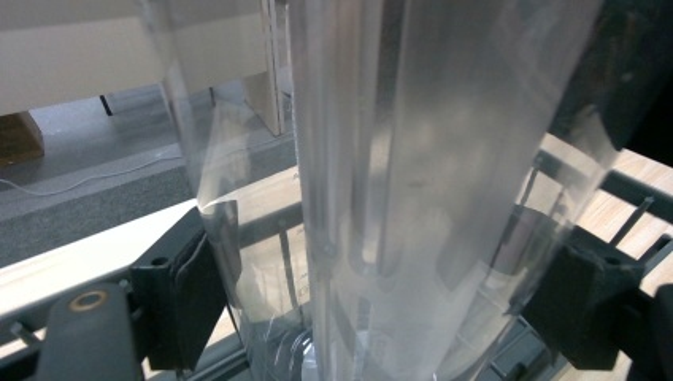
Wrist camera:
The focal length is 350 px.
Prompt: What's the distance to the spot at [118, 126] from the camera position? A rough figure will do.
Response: The depth is 1.78 metres.

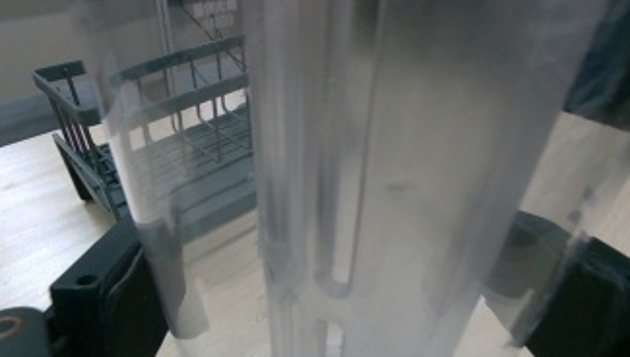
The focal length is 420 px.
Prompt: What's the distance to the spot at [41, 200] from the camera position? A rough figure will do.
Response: The depth is 0.32 metres.

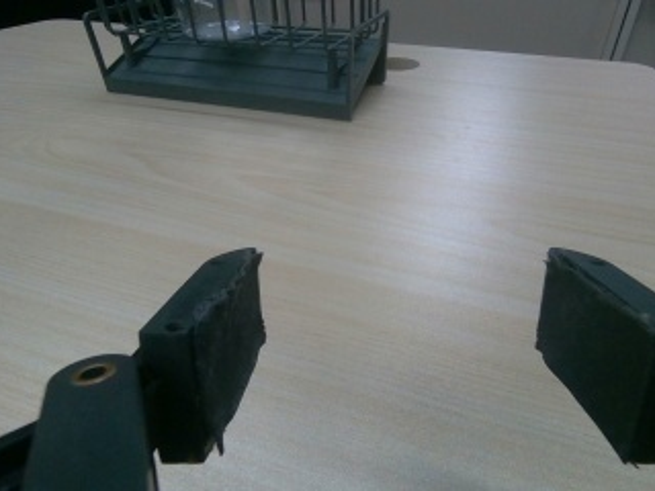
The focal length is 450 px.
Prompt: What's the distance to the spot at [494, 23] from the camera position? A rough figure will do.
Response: The depth is 1.51 metres.

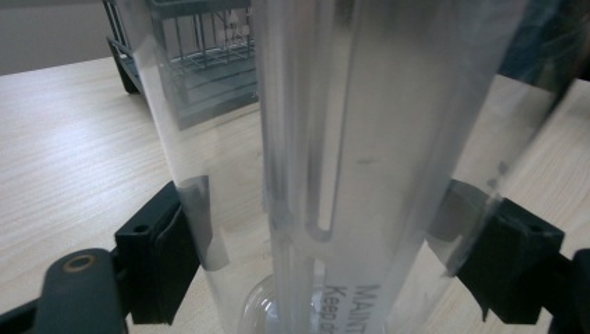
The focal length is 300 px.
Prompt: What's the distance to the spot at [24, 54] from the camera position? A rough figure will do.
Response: The depth is 1.28 metres.

